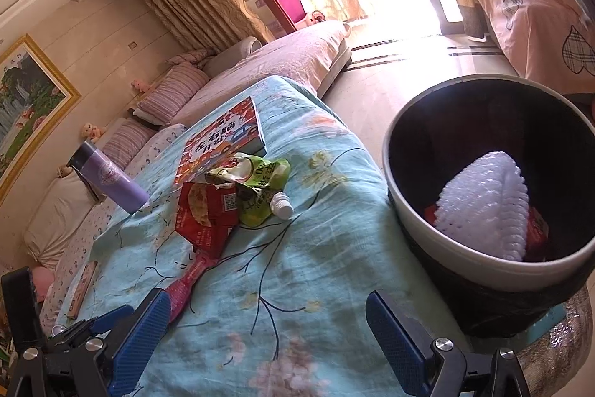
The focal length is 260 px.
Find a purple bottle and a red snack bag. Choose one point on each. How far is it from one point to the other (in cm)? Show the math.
Purple bottle: at (90, 162), depth: about 41.8 cm
Red snack bag: at (206, 208), depth: about 26.6 cm
Gap in the image plane: about 30.5 cm
Depth gap = 41.8 - 26.6 = 15.2 cm
Total distance = sqrt(gap in the image plane^2 + depth gap^2) = sqrt(30.5^2 + 15.2^2) = 34.1 cm
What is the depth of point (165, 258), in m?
0.326
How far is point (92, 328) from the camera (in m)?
0.211
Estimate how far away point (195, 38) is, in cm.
223.3
